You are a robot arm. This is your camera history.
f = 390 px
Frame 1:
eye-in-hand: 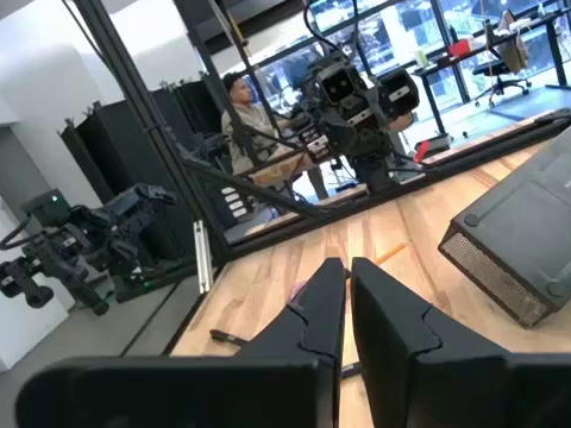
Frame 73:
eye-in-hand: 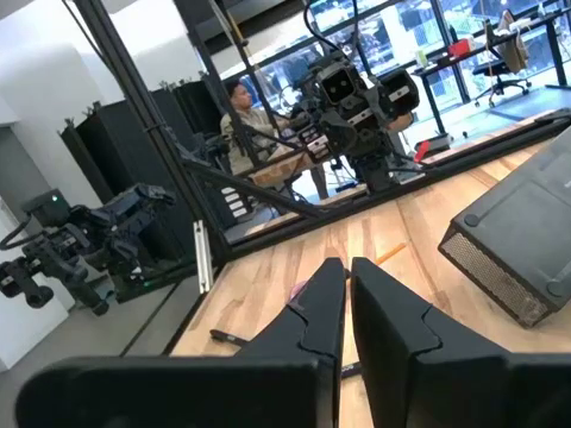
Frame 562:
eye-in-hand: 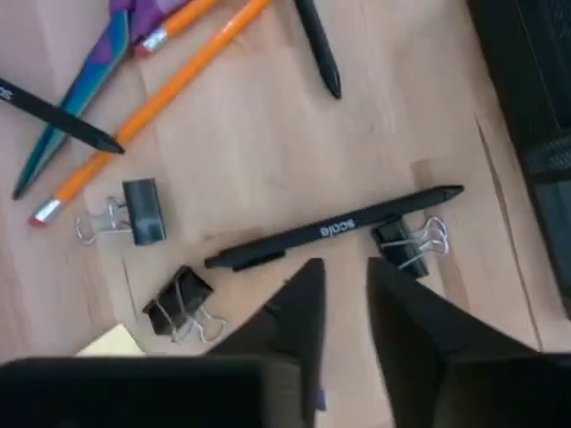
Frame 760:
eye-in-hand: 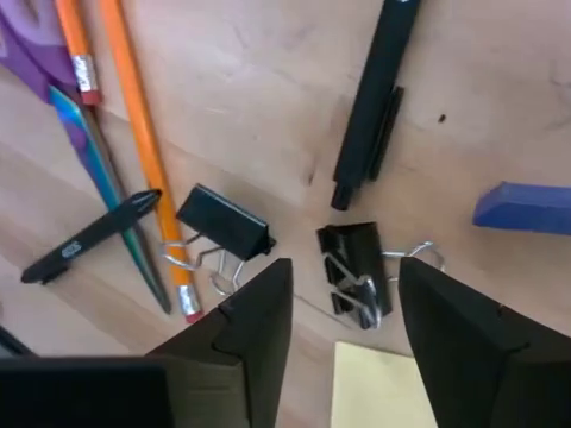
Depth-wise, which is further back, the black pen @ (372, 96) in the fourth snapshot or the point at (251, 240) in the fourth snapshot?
The point at (251, 240) in the fourth snapshot
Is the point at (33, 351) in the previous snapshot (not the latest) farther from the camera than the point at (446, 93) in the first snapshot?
No
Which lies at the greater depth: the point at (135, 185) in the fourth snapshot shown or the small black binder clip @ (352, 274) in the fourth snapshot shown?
The point at (135, 185) in the fourth snapshot shown
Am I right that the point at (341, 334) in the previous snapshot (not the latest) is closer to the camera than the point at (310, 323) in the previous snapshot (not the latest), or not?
No
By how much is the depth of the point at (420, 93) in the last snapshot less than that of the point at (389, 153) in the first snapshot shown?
61cm
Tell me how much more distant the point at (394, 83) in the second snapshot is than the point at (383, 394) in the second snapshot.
Approx. 47cm
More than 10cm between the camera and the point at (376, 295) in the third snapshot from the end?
No
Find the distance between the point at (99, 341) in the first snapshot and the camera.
Approx. 329cm
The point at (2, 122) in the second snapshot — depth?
Approx. 403cm
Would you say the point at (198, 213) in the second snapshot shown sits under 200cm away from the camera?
Yes
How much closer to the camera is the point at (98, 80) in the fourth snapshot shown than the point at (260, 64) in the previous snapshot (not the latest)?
4cm
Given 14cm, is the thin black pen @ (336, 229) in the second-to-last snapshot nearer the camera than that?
No
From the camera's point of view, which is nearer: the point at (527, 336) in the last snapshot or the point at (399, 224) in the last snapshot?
The point at (527, 336) in the last snapshot
